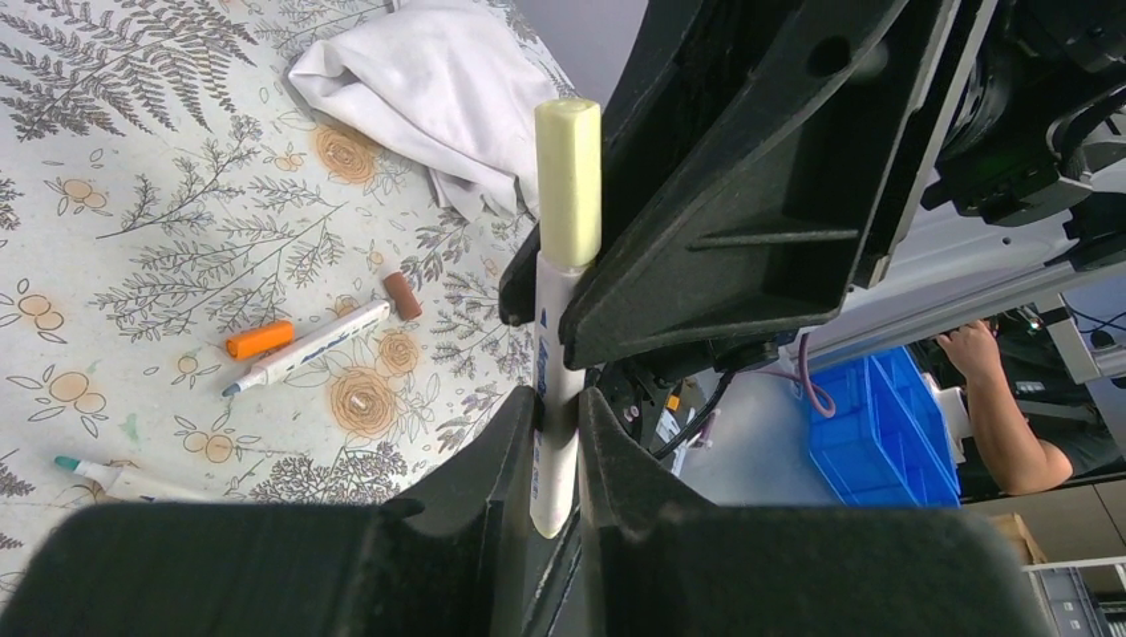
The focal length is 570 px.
[INFO] the yellowish pen cap at x=568, y=118 longest dimension: 32 mm
[INFO] the yellowish pen cap at x=568, y=118 grasp width: 12 mm
[INFO] the yellowish pen cap at x=568, y=118 distance to camera: 98 mm
